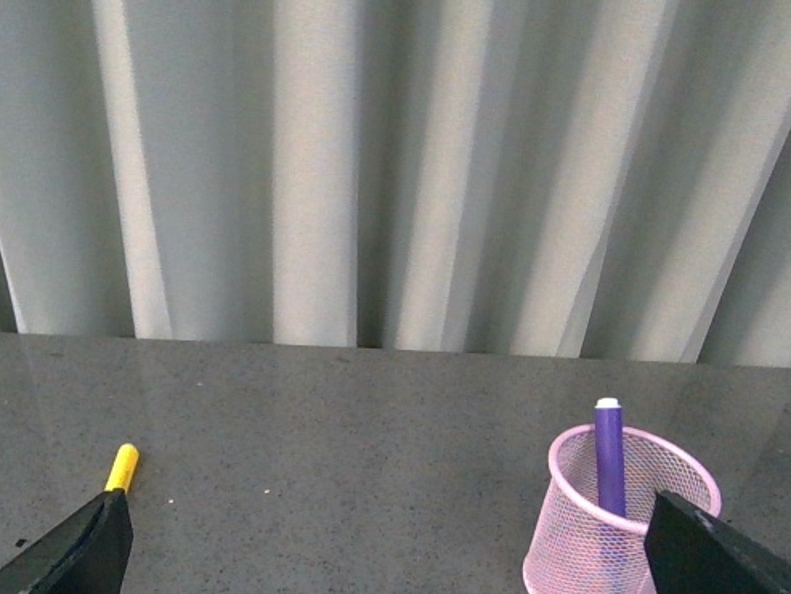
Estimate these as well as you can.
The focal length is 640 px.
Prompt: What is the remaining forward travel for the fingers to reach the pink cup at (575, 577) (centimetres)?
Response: Close to 17.9 cm.

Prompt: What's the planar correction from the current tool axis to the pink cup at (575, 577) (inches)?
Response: The sideways and vertical offset from the gripper's axis to the pink cup at (575, 577) is 5.3 in right and 8.1 in down.

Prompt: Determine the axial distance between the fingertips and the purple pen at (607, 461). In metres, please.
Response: Roughly 0.219 m ahead of the tips.

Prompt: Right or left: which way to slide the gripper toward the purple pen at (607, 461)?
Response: Right for the purple pen at (607, 461).

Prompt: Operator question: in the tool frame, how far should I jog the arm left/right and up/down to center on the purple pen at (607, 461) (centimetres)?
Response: The gripper should go 15.5 cm right and 15.5 cm down.

